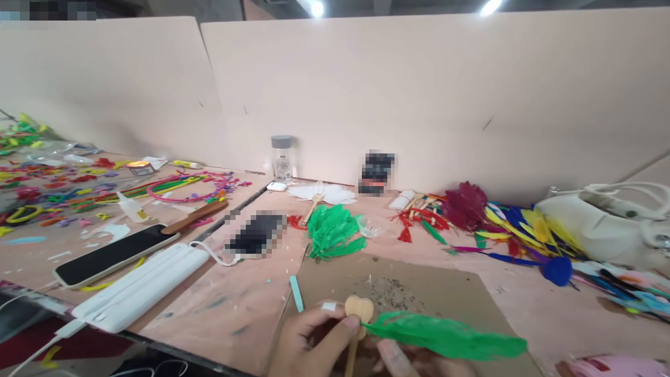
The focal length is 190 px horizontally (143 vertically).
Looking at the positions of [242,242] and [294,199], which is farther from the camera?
[294,199]

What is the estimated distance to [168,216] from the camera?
0.444 metres

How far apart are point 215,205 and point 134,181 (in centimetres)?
36.8

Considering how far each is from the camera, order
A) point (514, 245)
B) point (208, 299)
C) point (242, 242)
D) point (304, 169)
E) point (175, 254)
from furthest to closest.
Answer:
point (304, 169)
point (514, 245)
point (242, 242)
point (175, 254)
point (208, 299)

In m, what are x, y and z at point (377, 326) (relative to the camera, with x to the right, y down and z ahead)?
(0.042, 0.178, 0.180)

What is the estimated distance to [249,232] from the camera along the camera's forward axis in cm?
41.0

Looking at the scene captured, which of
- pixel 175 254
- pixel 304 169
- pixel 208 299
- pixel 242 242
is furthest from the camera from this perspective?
pixel 304 169

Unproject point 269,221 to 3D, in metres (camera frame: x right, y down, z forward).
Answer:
(-0.160, 0.107, 0.451)

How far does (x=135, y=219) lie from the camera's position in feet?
1.324

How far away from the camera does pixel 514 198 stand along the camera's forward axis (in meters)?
0.589

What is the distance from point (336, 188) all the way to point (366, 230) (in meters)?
0.233

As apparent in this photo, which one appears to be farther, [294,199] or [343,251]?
[294,199]

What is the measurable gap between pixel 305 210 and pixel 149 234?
41.9 centimetres

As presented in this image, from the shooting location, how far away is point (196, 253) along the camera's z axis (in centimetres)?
31.4

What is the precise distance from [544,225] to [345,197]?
0.479m

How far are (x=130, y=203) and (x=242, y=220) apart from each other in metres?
0.239

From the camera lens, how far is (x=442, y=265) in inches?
14.63

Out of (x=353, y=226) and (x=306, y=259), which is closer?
(x=306, y=259)

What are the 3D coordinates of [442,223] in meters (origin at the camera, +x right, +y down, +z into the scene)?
(0.266, 0.118, 0.494)

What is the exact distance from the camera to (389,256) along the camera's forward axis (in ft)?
1.244

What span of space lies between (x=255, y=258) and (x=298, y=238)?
9.8 centimetres

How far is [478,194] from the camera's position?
55.3 centimetres

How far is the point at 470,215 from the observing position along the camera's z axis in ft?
1.695
